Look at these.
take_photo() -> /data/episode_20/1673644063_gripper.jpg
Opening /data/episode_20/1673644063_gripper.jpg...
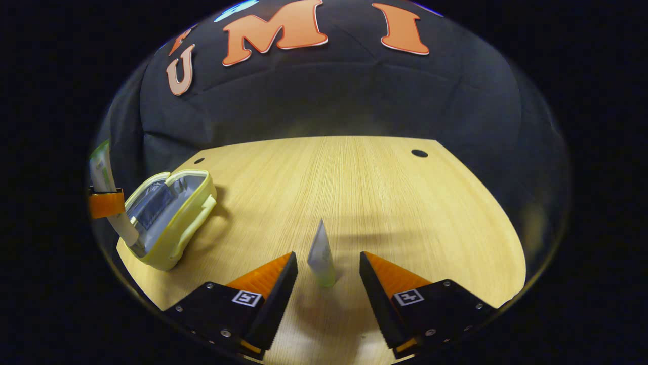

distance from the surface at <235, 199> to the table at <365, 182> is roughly 30.4 centimetres
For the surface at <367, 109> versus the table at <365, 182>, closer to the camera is the table at <365, 182>.
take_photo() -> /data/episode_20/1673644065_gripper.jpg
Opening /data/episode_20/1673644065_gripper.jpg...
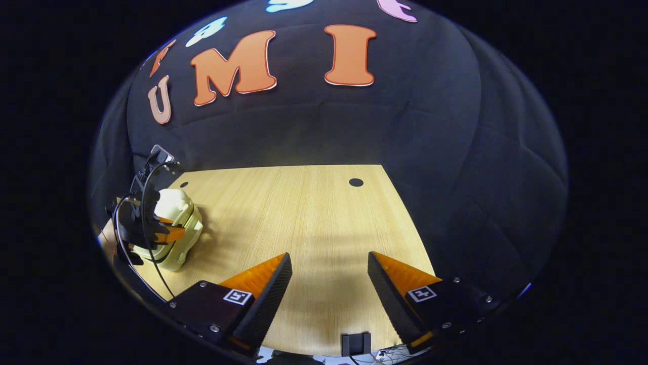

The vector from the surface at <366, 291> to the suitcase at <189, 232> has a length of 50.6 centimetres.
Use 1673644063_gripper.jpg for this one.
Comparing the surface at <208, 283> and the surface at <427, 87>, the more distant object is the surface at <427, 87>.
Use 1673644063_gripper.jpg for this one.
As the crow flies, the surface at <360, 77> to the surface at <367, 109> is 13.6 centimetres.
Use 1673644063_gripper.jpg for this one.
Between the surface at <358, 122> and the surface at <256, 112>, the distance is 37.6 centimetres.
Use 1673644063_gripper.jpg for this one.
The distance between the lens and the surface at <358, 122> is 52.5 centimetres.
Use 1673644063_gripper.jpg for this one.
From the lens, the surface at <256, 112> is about 50.8 centimetres away.
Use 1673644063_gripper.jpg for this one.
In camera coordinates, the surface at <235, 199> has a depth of 34.4 centimetres.
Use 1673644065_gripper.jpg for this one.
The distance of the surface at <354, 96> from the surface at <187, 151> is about 83.9 centimetres.
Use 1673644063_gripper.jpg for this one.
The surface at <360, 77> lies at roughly 38.3 centimetres from the camera.
